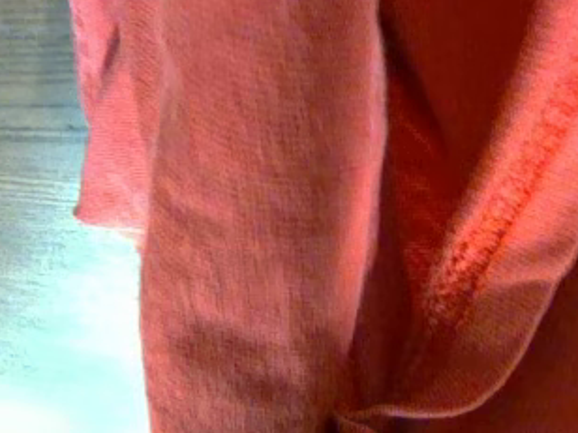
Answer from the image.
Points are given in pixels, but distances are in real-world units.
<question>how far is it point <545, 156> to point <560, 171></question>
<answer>The 3D distance between point <545, 156> and point <560, 171> comes to 0.5 centimeters.</answer>
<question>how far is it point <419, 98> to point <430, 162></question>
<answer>The 3D distance between point <419, 98> and point <430, 162> comes to 1.4 centimeters.</answer>
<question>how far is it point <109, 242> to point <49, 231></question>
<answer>The 3D distance between point <109, 242> and point <49, 231> comes to 2.5 centimeters.</answer>
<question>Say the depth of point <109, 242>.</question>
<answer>The distance from the camera to point <109, 242> is 22.5 centimeters.</answer>
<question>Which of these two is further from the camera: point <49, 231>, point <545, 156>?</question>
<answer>Of the two, point <49, 231> and point <545, 156>, the farther is point <49, 231>.</answer>
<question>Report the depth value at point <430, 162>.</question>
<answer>Point <430, 162> sits 13.0 centimeters from the camera.</answer>
